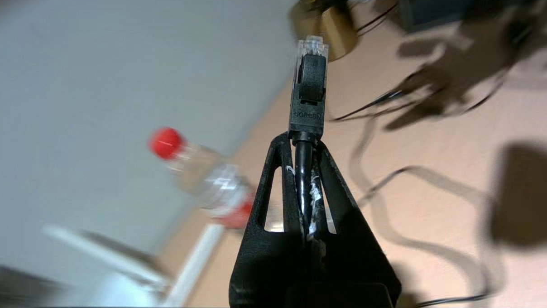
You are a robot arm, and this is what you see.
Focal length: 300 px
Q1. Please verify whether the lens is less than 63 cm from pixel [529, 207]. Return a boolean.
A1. True

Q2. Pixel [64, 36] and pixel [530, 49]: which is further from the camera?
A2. It's pixel [530, 49].

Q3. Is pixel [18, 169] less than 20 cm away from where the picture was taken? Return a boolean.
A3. False

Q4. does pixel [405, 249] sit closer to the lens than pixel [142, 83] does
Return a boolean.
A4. True

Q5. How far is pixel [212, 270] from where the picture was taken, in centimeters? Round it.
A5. Around 46 cm.

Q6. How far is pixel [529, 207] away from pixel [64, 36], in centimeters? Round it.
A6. Approximately 57 cm.

